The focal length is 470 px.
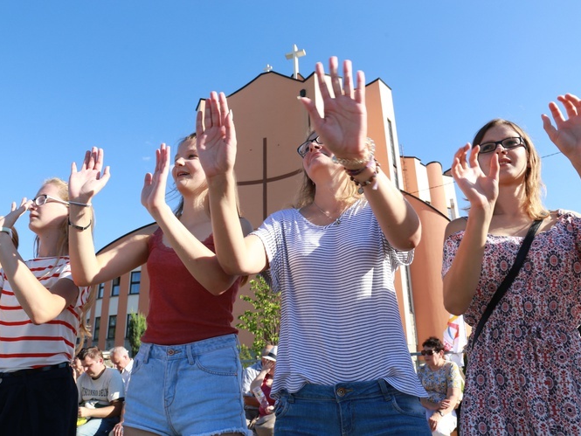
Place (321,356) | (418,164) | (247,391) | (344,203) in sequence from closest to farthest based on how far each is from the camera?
(321,356) → (344,203) → (247,391) → (418,164)

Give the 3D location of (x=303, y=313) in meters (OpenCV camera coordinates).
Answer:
(0.05, 0.38, 1.90)

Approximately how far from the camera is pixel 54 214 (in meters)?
3.06

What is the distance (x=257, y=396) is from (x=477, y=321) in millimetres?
6073

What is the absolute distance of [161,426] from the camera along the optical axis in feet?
6.44

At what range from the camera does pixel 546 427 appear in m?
1.73

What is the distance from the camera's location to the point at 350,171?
1.70 m

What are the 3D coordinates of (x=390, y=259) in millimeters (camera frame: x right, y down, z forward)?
(424, 173, 1990)

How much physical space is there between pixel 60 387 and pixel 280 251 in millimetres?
1467

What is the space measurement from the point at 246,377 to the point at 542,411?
7361 mm

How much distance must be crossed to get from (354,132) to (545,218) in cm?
109

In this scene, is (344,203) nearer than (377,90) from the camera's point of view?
Yes

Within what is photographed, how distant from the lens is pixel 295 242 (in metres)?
2.06

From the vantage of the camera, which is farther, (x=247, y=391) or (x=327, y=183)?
(x=247, y=391)

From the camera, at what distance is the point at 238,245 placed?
189cm

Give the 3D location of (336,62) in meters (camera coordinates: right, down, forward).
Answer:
(0.17, -0.56, 1.70)

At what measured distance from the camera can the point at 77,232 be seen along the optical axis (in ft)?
7.70

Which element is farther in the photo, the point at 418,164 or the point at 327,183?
the point at 418,164

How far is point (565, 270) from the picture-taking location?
194cm

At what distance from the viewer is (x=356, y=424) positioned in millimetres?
1632

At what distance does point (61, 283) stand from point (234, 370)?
1217 mm

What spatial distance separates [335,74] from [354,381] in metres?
1.11

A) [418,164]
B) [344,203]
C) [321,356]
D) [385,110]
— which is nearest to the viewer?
[321,356]
